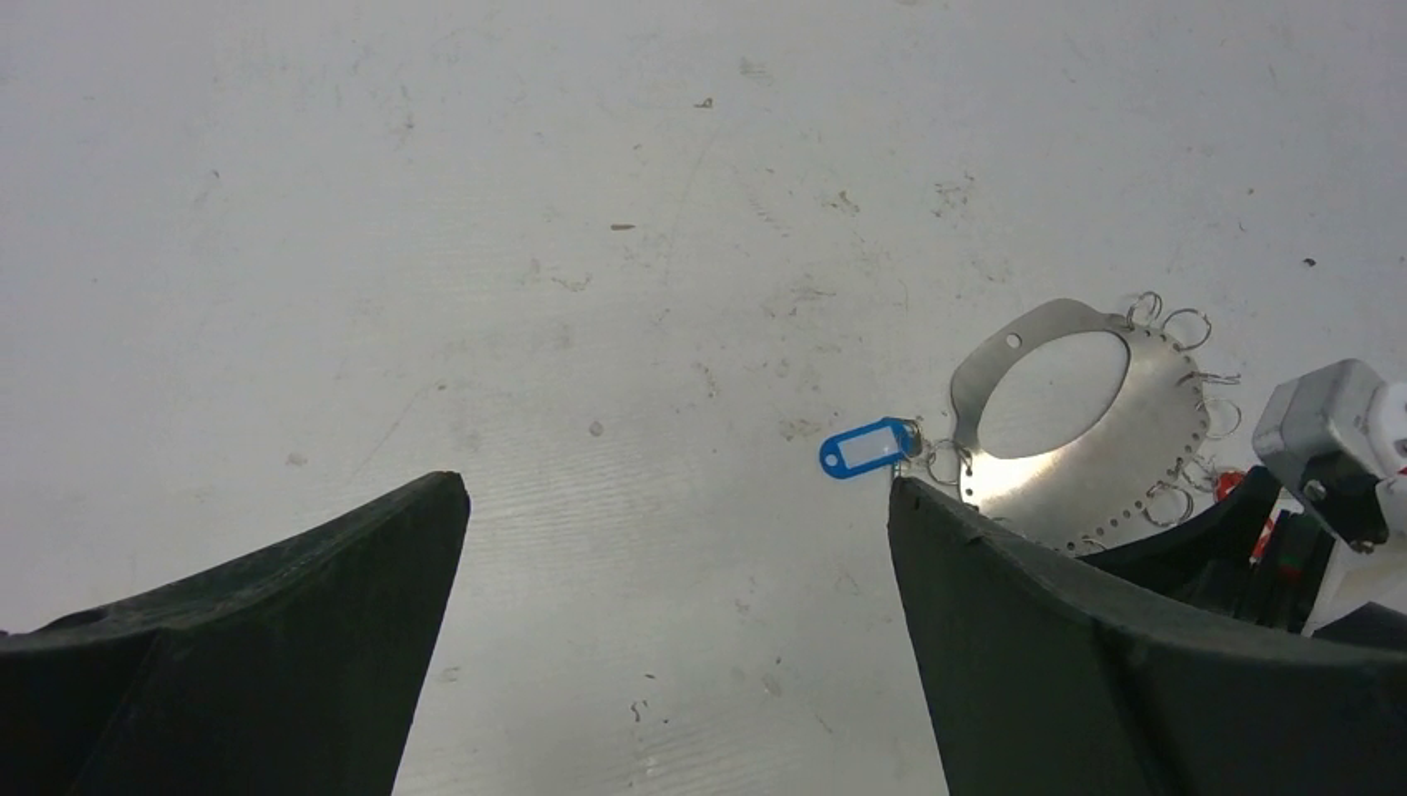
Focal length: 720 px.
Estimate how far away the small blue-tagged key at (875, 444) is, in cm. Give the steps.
Physical span ~ 5.2 cm
Endpoints: (821, 464), (912, 432)
Apparent span = sqrt((912 - 821)**2 + (464 - 432)**2) = 96 px
Depth = focal length * physical span / apparent span = 720 * 5.2 / 96 = 39.0 cm
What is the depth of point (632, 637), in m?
0.327
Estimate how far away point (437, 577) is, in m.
0.133
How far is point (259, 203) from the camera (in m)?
0.354
